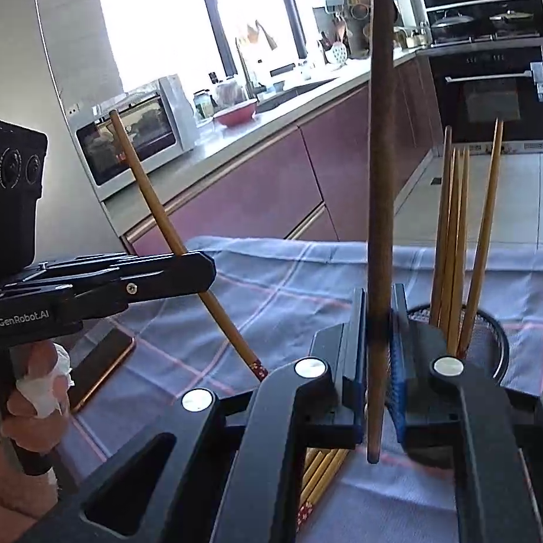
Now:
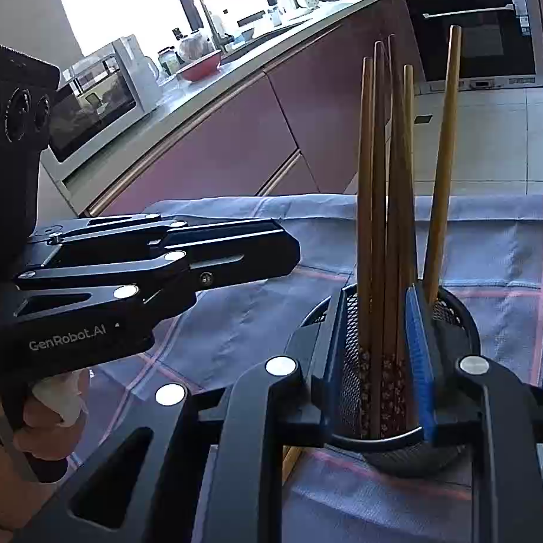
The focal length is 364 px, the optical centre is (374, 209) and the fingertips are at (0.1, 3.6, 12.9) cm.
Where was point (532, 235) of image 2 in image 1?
out of view
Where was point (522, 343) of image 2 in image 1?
[534, 363]
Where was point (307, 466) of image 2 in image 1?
[356, 461]
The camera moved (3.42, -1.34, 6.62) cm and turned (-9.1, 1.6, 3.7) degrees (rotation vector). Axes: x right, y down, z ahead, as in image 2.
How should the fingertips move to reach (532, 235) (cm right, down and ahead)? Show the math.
Same point in image 1: out of view, so can't triangulate
Estimated depth ≈ 28.3 cm
Right of the camera ≈ 13.2 cm
Down from the camera ≈ 2.1 cm
Offset = (right, down, depth) - fingertips = (13.2, 2.1, 28.3) - (0.1, 3.6, 12.9) = (13.1, -1.5, 15.4) cm
Between the fingers? no
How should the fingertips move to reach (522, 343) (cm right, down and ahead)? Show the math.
Same point in image 1: (534, 363)
Lens distortion: too large to triangulate
Estimated depth ≈ 22.0 cm
Right of the camera ≈ 10.0 cm
Down from the camera ≈ 9.1 cm
Offset = (right, down, depth) - fingertips = (10.0, 9.1, 22.0) - (0.1, 3.6, 12.9) = (9.9, 5.5, 9.1) cm
Between the fingers? no
